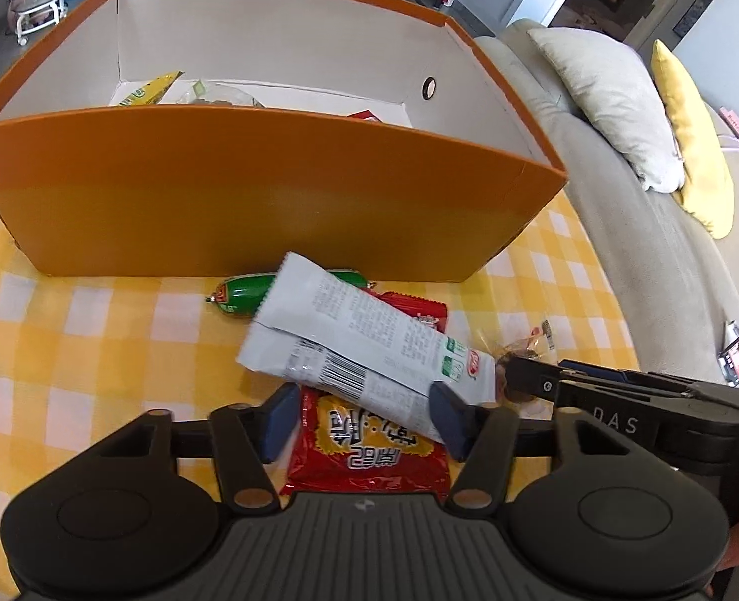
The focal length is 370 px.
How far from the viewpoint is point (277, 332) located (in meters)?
0.16

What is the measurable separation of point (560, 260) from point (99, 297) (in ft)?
1.19

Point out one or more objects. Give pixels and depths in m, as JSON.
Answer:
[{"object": "white pouch", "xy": [357, 348], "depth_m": 0.167}, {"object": "orange box", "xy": [263, 198], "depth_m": 0.149}, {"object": "green sausage", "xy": [243, 295], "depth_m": 0.181}, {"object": "red packet", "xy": [367, 455], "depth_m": 0.161}]

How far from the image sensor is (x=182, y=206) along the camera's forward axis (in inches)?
5.60

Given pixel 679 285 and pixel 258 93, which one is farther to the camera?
pixel 679 285

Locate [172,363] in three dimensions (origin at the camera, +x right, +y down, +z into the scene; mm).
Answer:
(-100, 32, 169)

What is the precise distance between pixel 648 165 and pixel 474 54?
1.648 ft

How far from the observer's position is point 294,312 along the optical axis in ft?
0.53

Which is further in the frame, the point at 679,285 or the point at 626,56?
the point at 626,56

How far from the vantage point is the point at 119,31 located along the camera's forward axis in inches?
7.63

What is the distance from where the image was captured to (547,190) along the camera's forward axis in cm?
17.5

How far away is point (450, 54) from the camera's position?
0.26 metres

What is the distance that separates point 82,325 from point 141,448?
13.0 centimetres

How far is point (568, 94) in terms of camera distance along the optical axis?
595mm

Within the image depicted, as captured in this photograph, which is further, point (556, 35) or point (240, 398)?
point (556, 35)

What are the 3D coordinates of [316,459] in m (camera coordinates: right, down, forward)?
(-0.023, 0.070, 0.153)

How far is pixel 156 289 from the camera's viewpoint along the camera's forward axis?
18.3 cm

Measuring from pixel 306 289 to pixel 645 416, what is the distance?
0.495 feet
